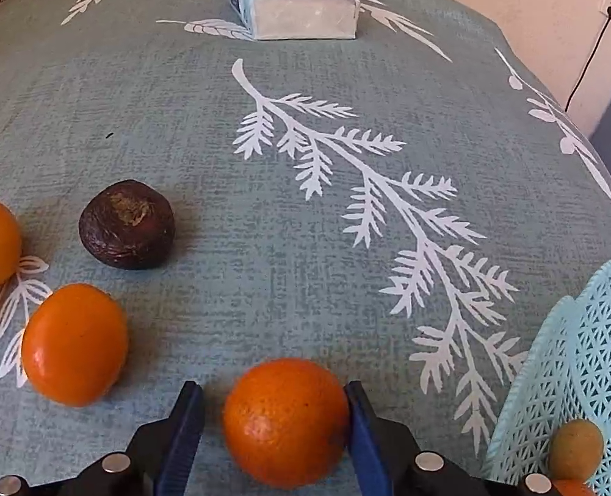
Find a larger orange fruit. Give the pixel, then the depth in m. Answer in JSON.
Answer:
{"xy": [73, 343], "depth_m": 0.096}

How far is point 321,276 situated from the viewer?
15.3 centimetres

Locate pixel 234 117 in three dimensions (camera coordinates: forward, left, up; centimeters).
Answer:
(20.8, 4.0, 7.7)

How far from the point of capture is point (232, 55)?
25.3 centimetres

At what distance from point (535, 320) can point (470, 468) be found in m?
0.081

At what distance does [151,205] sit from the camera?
5.58 inches

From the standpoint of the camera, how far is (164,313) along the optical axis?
0.443ft

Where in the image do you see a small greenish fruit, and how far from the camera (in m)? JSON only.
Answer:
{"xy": [575, 449], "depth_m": 0.097}

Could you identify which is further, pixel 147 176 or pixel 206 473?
pixel 147 176

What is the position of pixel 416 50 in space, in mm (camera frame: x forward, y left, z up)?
(306, -105, 186)

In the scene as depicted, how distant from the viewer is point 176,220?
0.529ft

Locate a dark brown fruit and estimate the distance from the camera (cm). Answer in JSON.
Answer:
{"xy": [127, 233], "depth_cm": 13.3}

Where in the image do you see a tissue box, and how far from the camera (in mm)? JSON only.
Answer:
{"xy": [291, 2], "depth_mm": 254}

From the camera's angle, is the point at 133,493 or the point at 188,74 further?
the point at 188,74

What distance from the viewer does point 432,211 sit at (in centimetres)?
18.6

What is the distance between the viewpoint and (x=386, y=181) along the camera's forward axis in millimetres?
193

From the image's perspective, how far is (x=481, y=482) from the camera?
0.218 ft

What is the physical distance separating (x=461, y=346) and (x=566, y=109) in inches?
57.98

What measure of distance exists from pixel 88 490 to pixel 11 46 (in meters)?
0.447

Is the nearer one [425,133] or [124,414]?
[124,414]

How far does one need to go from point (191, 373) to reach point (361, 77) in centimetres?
23.1
